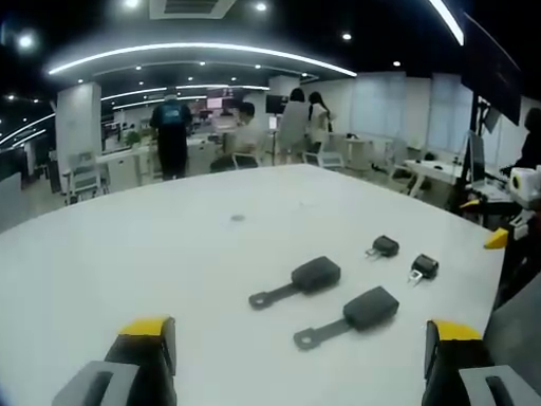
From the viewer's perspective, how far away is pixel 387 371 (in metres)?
0.184

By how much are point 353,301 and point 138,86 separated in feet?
21.989

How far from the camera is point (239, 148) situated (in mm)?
2959

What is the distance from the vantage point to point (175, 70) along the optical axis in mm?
4717

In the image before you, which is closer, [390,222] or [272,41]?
[390,222]

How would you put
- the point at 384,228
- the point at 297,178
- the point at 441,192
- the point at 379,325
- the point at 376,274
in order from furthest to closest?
the point at 441,192 > the point at 297,178 > the point at 384,228 > the point at 376,274 > the point at 379,325

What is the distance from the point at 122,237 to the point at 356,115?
588.9 cm

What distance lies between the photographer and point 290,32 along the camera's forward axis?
343.5cm

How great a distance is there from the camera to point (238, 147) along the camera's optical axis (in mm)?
2953

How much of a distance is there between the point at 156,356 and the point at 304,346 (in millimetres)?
230

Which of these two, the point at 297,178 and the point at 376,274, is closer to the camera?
the point at 376,274

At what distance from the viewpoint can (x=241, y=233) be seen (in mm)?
533

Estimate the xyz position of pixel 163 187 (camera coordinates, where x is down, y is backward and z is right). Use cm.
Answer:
(-7.3, -91.6, -48.1)

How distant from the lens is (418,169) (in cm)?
185.5

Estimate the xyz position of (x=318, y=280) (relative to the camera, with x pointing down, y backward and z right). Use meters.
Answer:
(0.125, -0.336, 0.076)

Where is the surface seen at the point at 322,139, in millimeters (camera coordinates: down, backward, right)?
(-1095, -3605, 867)

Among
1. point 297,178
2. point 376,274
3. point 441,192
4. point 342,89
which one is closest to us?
point 376,274

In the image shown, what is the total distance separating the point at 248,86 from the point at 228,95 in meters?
2.457

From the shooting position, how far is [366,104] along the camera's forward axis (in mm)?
4888

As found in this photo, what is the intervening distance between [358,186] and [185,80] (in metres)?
6.096

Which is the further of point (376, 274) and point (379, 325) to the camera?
point (376, 274)

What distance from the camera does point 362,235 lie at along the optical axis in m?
0.514

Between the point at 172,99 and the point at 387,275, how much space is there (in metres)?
3.330
